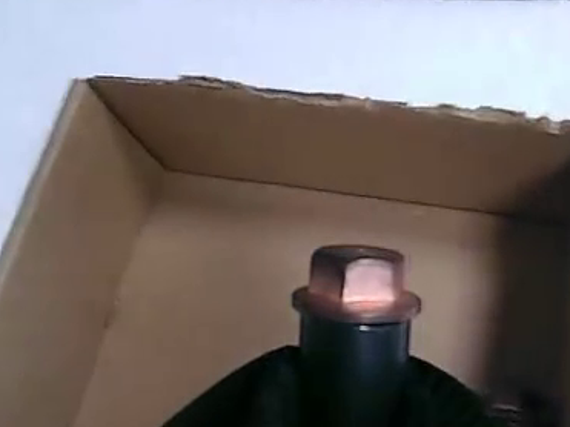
Operator: Work out which of the sleeved bolt at [355, 297] and the point at [472, 334] is closer to the camera. Reply in plain English.
Robot: It's the sleeved bolt at [355, 297].
Operator: What distance separates the point at [146, 13] from the camera? Reply in plain English.
Robot: 30.4 cm, roughly.
Operator: Which has the larger distance to the camera, the point at [226, 241] or the point at [521, 329]? Reply in plain English.
Robot: That's the point at [226, 241].
